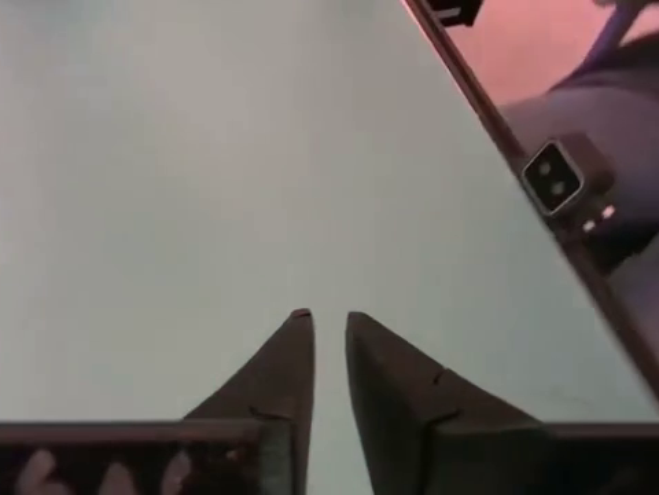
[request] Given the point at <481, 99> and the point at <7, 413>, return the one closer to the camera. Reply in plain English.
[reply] Of the two, the point at <481, 99> and the point at <7, 413>, the one nearest the camera is the point at <7, 413>.
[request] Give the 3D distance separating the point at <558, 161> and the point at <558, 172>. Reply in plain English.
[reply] The Euclidean distance from the point at <558, 161> to the point at <558, 172> measures 0.3 inches.
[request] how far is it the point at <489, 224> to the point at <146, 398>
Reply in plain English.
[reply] The segment joining the point at <489, 224> and the point at <146, 398> has a length of 10.8 inches.
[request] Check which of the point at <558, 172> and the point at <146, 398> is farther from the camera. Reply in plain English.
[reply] Given the point at <558, 172> and the point at <146, 398>, the farther one from the lens is the point at <558, 172>.
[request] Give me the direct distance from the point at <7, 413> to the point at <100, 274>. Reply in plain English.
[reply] The actual distance between the point at <7, 413> and the point at <100, 274> is close to 3.9 inches.
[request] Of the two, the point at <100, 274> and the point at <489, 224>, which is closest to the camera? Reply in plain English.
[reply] Of the point at <100, 274> and the point at <489, 224>, the lower depth value goes to the point at <100, 274>.
